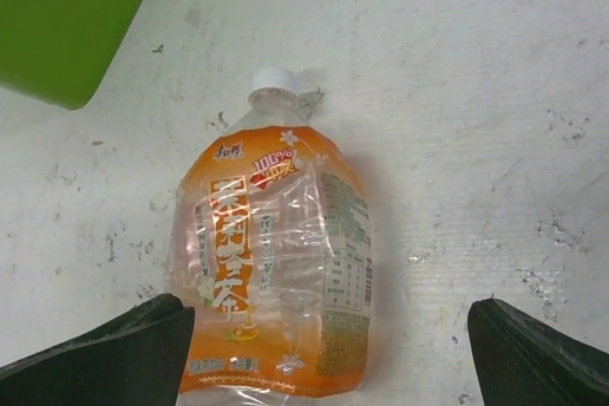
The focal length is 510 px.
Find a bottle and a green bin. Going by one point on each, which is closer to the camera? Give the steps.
Bottle: at (270, 268), depth ≈ 26.1 cm
Green bin: at (20, 23), depth ≈ 35.8 cm
Compare the depths: 26.1 < 35.8
Closer: bottle
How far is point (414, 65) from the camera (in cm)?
31.2
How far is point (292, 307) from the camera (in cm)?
25.1
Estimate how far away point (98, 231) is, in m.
0.404
